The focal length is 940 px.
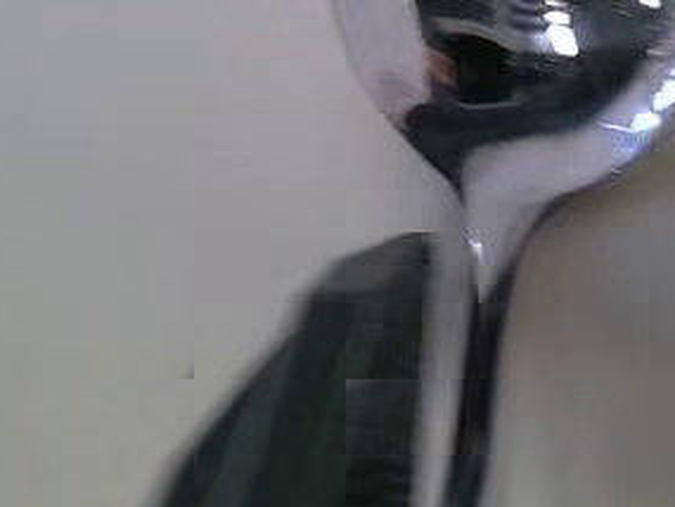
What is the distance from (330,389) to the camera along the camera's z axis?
0.074 meters

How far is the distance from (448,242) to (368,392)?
0.123 ft

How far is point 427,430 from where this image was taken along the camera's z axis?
0.350 feet

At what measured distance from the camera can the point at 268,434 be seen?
72 millimetres

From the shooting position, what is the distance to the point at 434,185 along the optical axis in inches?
4.37

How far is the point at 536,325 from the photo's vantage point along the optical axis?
10.5 centimetres

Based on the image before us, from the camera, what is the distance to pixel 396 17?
0.101m

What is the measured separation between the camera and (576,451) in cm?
10.1

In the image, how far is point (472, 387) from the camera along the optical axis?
0.344ft

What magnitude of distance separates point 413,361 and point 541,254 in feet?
0.083

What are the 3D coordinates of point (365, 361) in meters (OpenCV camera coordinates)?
(0.002, 0.009, 0.077)

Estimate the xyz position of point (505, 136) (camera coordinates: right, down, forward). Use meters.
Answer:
(0.018, -0.013, 0.099)

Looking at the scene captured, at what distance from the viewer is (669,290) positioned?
102 millimetres

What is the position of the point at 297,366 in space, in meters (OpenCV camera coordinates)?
(-0.003, 0.009, 0.078)
